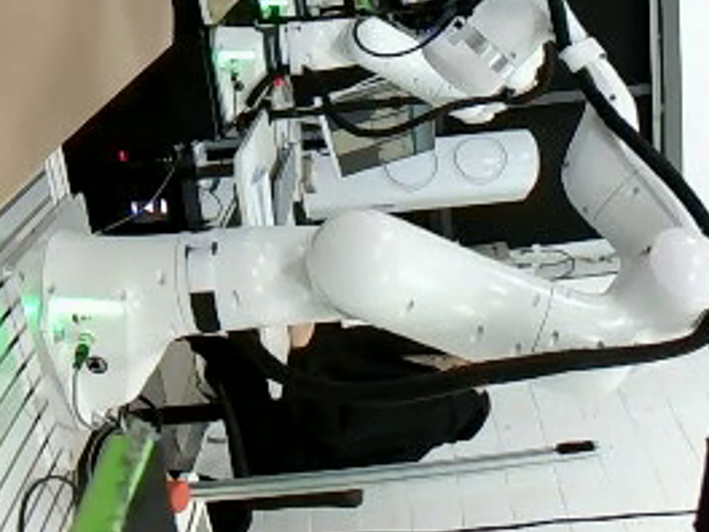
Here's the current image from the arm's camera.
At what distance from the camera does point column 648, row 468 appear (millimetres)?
The camera is 3807 mm from point column 648, row 468.
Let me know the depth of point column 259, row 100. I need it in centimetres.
I'd say 223.0 cm.
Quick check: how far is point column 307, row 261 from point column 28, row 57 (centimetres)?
Estimated: 41.2 cm.
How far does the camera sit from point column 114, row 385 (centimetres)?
103.2 cm, roughly.
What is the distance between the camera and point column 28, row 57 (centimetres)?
Its depth is about 64.6 cm.
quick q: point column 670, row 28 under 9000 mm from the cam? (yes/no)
Yes
